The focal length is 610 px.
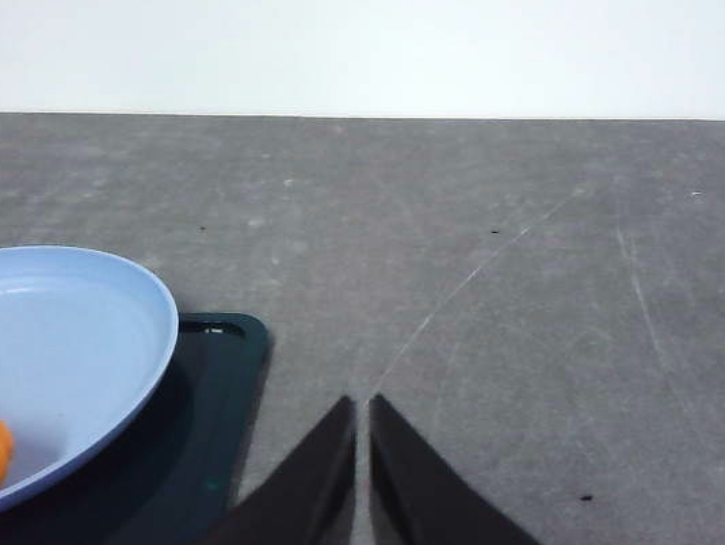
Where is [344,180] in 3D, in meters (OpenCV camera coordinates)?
(-0.016, -0.083, 0.552)

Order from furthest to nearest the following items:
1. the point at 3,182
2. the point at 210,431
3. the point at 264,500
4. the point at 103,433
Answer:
1. the point at 3,182
2. the point at 210,431
3. the point at 103,433
4. the point at 264,500

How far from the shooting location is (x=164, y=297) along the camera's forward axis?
325 millimetres

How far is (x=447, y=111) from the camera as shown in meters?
0.697

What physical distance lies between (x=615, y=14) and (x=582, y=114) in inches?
4.23

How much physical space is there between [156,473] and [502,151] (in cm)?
47.2

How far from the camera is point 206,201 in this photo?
511mm

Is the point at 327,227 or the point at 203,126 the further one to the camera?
the point at 203,126

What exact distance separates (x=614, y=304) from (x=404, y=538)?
0.341m

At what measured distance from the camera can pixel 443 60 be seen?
666 mm

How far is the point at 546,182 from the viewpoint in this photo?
1.813 ft

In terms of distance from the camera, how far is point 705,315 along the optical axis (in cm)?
37.5

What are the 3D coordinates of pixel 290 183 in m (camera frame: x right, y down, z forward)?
(-0.064, -0.080, 0.545)

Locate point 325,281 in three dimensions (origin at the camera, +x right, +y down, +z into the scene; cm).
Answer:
(-2.4, 0.6, 40.4)

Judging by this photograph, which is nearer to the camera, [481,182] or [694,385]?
[694,385]

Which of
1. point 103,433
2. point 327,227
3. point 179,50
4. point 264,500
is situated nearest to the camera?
point 264,500

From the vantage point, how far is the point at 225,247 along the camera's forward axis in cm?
44.4

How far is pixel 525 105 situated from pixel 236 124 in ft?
1.072

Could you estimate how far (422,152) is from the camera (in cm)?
61.6

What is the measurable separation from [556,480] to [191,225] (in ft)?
1.060

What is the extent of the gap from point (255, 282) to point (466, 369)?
0.503 feet

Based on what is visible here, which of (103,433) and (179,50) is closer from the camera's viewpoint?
(103,433)

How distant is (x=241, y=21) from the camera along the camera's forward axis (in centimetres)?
65.0
